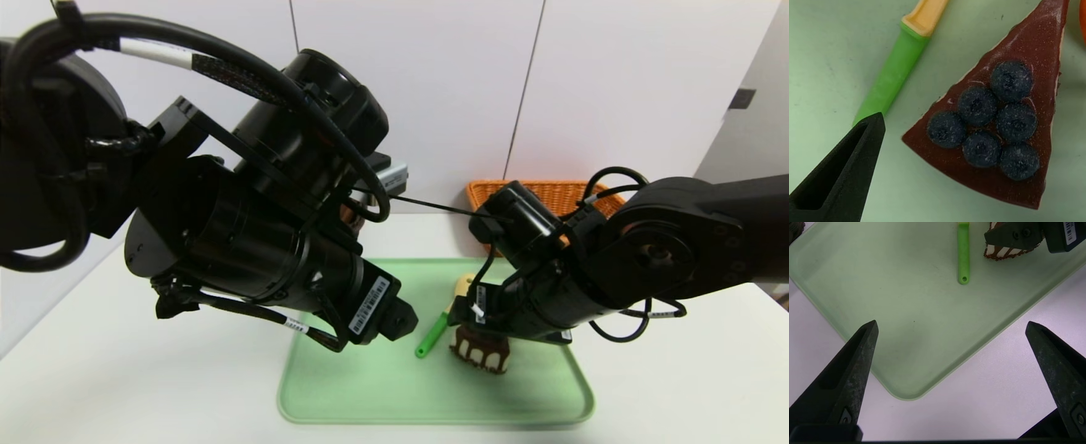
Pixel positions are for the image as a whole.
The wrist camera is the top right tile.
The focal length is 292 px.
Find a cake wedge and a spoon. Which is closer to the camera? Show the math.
Cake wedge: at (999, 128), depth ≈ 11.4 cm
Spoon: at (896, 65), depth ≈ 15.6 cm
Comparison: 11.4 < 15.6
Answer: cake wedge
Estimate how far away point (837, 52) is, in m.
0.171
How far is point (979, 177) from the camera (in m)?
0.126
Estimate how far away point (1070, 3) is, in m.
0.139
